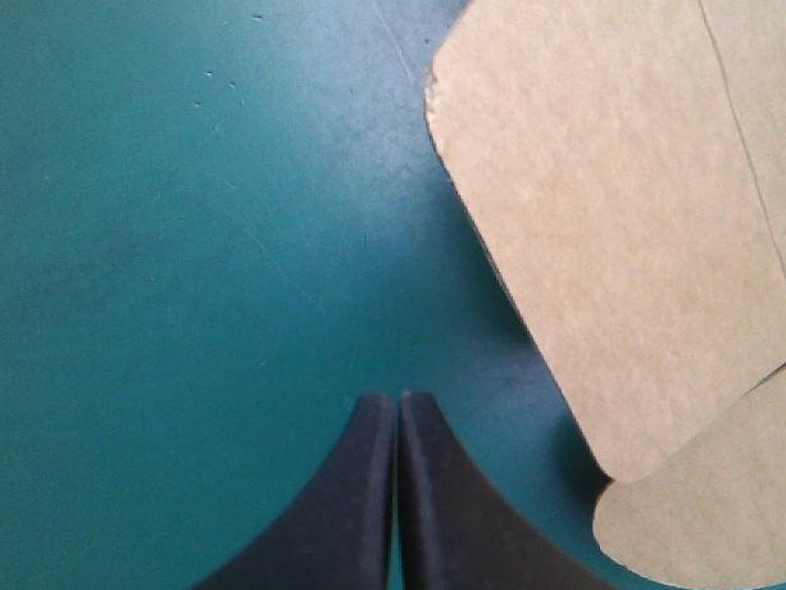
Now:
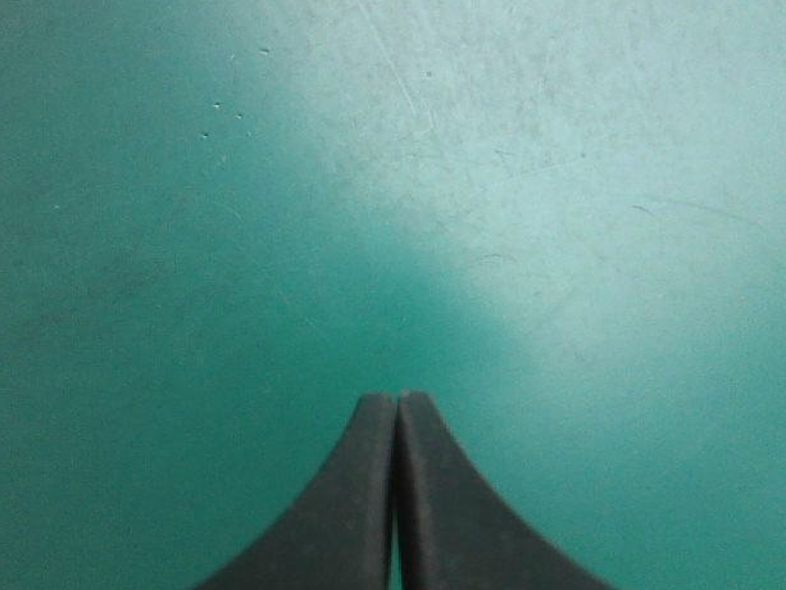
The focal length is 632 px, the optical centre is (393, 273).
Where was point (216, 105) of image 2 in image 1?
[208, 73]
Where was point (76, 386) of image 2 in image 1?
[69, 360]
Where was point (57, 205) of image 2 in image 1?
[46, 176]
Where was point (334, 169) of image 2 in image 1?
[329, 139]
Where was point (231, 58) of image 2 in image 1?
[223, 24]
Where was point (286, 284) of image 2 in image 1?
[281, 256]
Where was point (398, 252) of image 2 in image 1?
[394, 223]
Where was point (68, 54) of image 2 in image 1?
[56, 20]
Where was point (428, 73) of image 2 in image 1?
[425, 40]
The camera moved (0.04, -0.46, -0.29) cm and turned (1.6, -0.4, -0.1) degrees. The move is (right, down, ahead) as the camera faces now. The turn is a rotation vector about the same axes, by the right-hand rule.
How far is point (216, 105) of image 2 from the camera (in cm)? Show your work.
Match in image 1: (208, 73)
Lens distortion: small
With the camera's turn undone = (208, 73) rotated by (-1.6, 0.4, 0.1) degrees = (215, 92)
Parallax in y = 92 − 105 = -13 px
Pixels from centre = 92 − 273 = -181 px
Depth = (focal length × move down − pixels from centre × move ahead) ÷ parallax = (632 × (-0.46) − (-181) × (-0.29)) ÷ (-13) = (-290.72 − 52.49) ÷ (-13) = -343.21 ÷ (-13) = 26.4 cm
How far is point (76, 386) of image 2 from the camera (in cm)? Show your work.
Match in image 1: (69, 360)
Lens distortion: small
With the camera's turn undone = (69, 360) rotated by (-1.6, 0.4, 0.1) degrees = (73, 377)
Parallax in y = 377 − 386 = -9 px, too small to triangulate
Depth ≈ 27.2 cm
